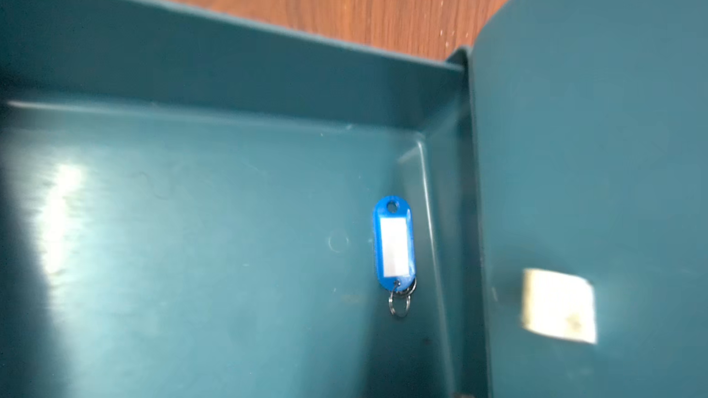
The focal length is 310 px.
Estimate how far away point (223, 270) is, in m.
0.14
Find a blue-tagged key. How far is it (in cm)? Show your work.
Location: (393, 218)
Edge pixels: (375, 258), (414, 255)
Apparent size = √((414 - 375)² + (258 - 255)²) = 39 px
Physical size ≈ 2.4 cm
Distance = focal length × physical size / apparent size = 310 × 2.4 / 39 = 19.1 cm
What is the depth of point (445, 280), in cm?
20.4
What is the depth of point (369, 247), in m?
0.18
